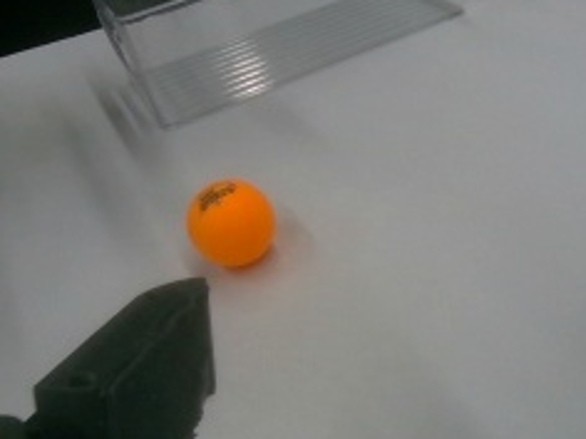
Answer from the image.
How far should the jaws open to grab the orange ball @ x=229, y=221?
Maybe 3.8 centimetres.
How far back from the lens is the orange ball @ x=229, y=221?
Roughly 23.3 centimetres.
